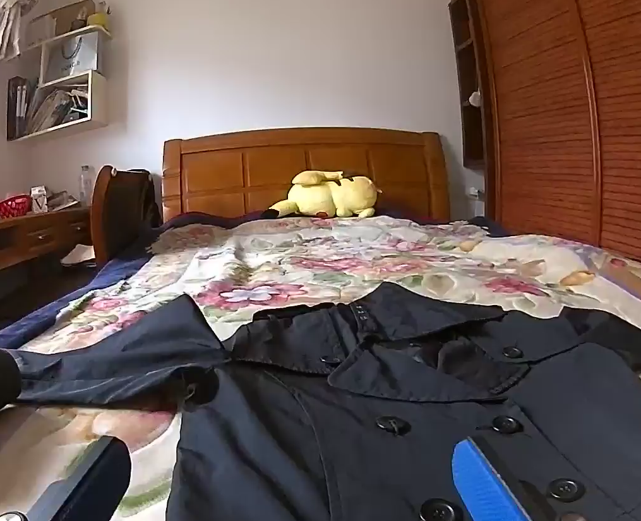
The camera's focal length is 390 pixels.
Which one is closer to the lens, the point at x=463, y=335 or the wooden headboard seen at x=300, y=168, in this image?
point at x=463, y=335
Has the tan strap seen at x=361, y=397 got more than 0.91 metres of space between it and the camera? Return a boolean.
no tan strap in this image
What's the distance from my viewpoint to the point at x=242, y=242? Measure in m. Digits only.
1.36
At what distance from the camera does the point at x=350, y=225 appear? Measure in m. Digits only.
1.50
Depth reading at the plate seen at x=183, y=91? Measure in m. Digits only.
not in frame
